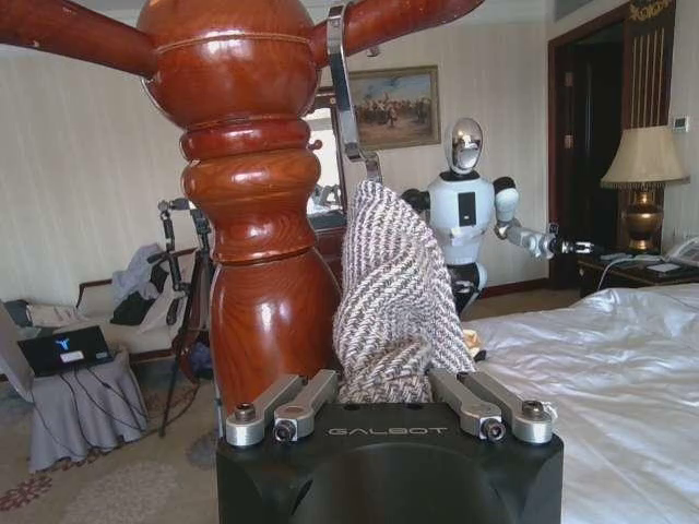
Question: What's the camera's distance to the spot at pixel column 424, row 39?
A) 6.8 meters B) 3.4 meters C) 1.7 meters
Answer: B

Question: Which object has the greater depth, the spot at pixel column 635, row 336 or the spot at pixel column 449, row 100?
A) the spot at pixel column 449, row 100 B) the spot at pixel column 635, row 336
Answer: A

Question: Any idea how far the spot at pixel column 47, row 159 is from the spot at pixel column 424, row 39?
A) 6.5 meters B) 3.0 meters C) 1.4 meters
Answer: B

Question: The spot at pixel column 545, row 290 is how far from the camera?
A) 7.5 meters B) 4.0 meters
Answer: B

